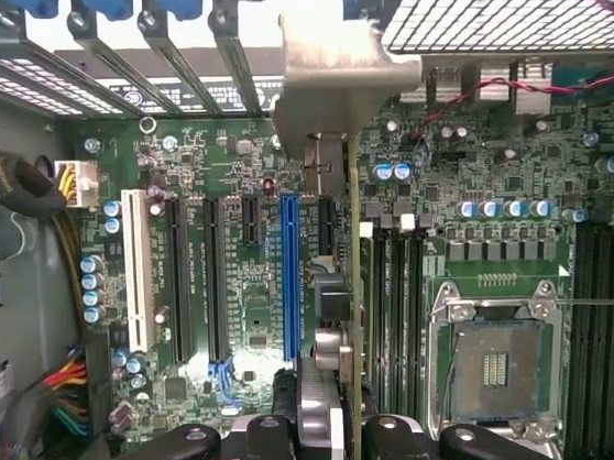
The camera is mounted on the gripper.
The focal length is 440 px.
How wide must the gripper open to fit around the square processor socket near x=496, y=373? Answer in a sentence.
The breadth of the square processor socket near x=496, y=373 is about 49 mm.
